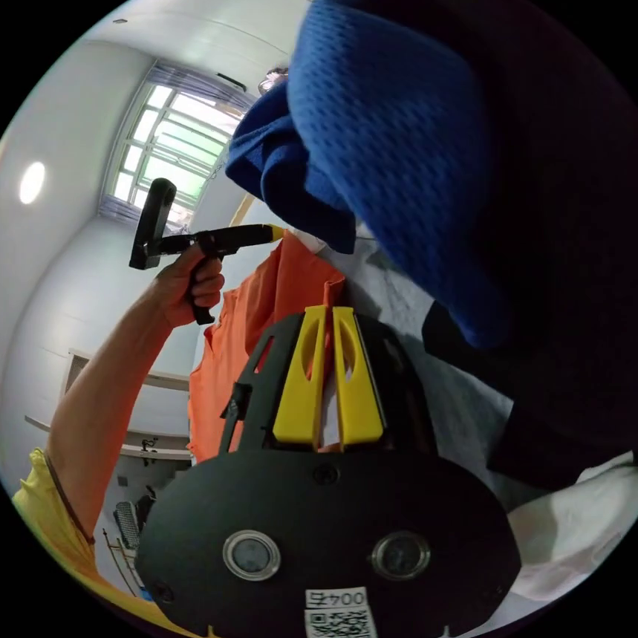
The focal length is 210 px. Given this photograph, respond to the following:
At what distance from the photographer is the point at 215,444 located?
1.602 ft

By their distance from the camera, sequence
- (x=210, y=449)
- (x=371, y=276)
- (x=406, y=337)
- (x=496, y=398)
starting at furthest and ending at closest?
1. (x=210, y=449)
2. (x=371, y=276)
3. (x=406, y=337)
4. (x=496, y=398)

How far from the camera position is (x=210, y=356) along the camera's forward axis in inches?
26.18

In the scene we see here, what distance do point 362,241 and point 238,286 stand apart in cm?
47.6

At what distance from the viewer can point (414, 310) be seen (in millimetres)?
174

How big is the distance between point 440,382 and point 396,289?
9.7 cm

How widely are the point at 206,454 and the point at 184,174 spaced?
4.74 m

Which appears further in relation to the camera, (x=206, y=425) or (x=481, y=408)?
(x=206, y=425)

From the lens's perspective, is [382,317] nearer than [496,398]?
No

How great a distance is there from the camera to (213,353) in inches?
25.22

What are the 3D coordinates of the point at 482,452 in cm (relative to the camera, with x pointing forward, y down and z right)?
(9.8, 9.5, 11.3)

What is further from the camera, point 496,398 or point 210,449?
point 210,449

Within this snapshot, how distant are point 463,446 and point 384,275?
0.17m

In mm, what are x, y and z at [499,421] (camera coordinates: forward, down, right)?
(97, 70, 122)

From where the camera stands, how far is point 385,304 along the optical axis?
200 mm

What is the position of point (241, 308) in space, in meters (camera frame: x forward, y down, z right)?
(0.520, -0.027, -0.203)

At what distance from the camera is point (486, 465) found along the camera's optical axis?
92mm

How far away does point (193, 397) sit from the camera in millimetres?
709

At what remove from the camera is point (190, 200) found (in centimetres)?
352.3

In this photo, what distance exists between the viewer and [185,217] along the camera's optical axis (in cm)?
381.0

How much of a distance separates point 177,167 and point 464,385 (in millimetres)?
4984

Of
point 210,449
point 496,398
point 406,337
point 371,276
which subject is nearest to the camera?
point 496,398

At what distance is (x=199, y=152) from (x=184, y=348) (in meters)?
3.58
